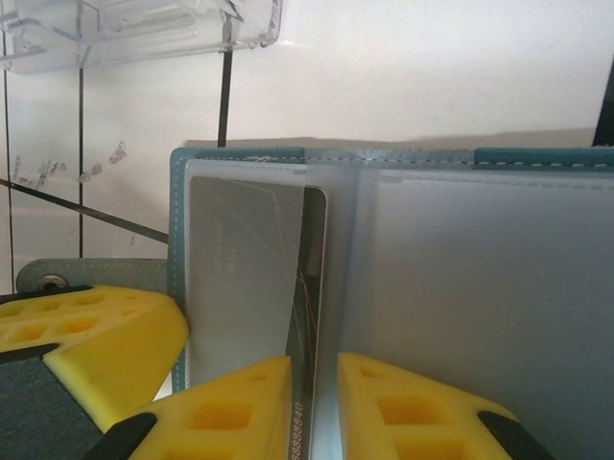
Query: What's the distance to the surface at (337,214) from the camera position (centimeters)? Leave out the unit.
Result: 8.9
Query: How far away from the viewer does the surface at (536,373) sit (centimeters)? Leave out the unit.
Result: 6.7
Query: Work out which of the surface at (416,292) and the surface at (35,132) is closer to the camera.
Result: surface at (416,292)
